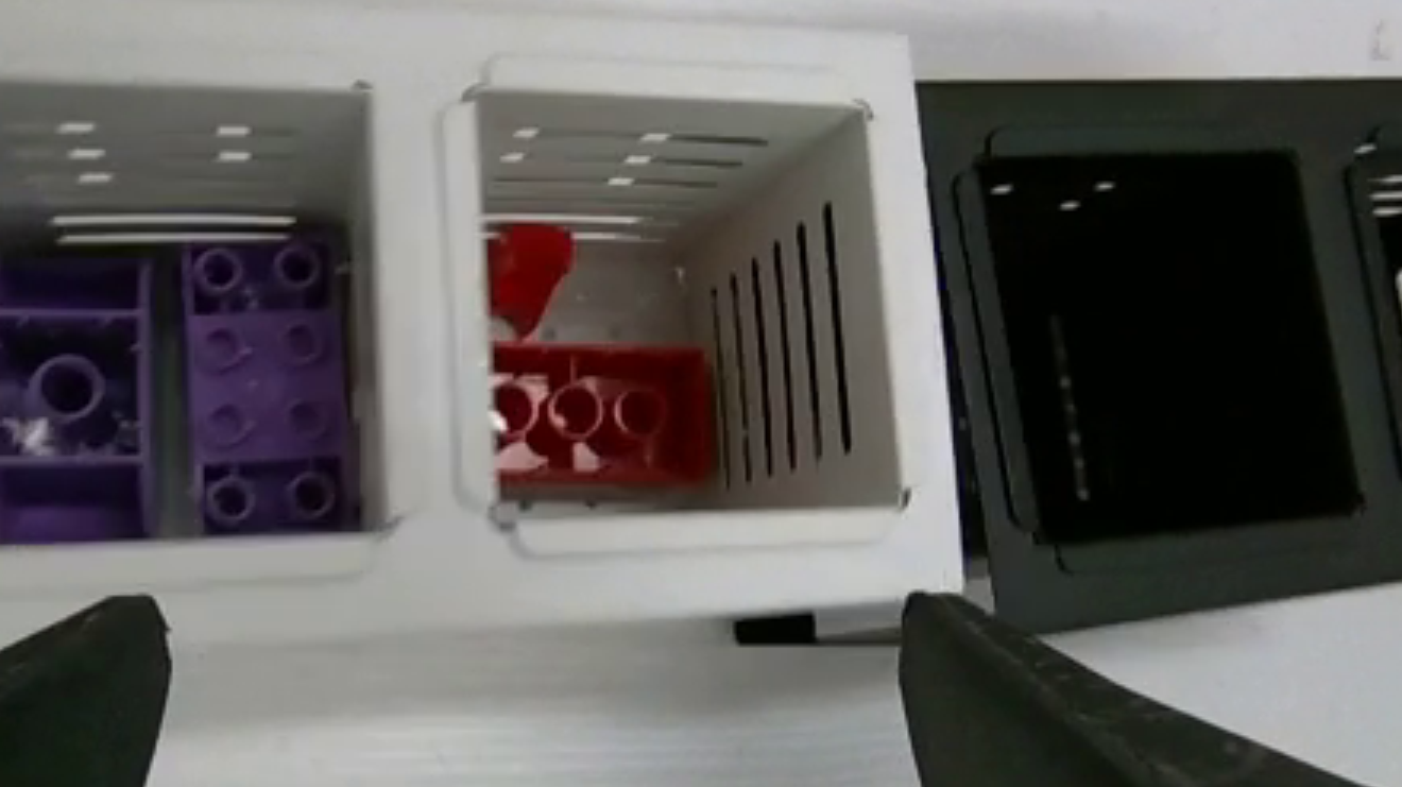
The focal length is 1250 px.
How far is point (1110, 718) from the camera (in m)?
0.101
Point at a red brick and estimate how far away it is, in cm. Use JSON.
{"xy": [594, 412], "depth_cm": 30.7}
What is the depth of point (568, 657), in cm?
33.7
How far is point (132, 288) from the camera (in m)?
0.262
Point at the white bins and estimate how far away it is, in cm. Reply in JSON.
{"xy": [406, 578], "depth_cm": 20.0}
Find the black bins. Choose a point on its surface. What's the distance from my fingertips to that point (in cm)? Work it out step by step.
Where the fingertips would meet: at (524, 622), depth: about 14.9 cm
Black bins: at (1202, 559), depth: about 23.5 cm
Ahead = object depth - fingertip depth = 23.5 - 14.9 = 8.6 cm
Right of the fingertips: about 12.5 cm
Down from the fingertips: about -0.2 cm
Straight-line distance = sqrt(ahead^2 + right^2 + down^2) = sqrt(8.6^2 + 12.5^2 + (-0.2)^2) = 15.2 cm
